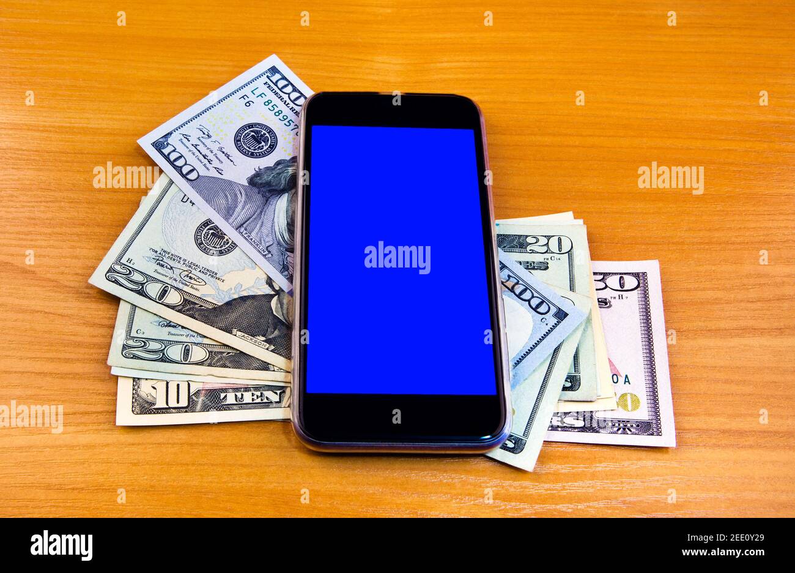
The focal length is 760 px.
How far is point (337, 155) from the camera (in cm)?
27.7
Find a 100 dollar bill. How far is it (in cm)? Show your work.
Location: (241, 161)
Endpoints: (229, 82), (283, 288)
Size in pixels = sqrt((283 - 229)**2 + (288 - 82)**2) = 213 px
True size ~ 8.2 cm
Depth = focal length * true size / size in pixels = 760 * 8.2 / 213 = 29.3 cm
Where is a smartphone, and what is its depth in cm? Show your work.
Location: (397, 279)
Endpoints: (387, 95), (406, 448)
Size in pixels = sqrt((406 - 387)**2 + (448 - 95)**2) = 354 px
True size ~ 12.1 cm
Depth = focal length * true size / size in pixels = 760 * 12.1 / 354 = 26.0 cm
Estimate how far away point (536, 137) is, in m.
0.310
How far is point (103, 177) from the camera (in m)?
0.286
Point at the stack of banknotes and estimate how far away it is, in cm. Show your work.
Location: (245, 291)
Endpoints: (118, 239), (666, 366)
Size in pixels = sqrt((666 - 118)**2 + (366 - 239)**2) = 563 px
True size ~ 20.1 cm
Depth = focal length * true size / size in pixels = 760 * 20.1 / 563 = 27.1 cm
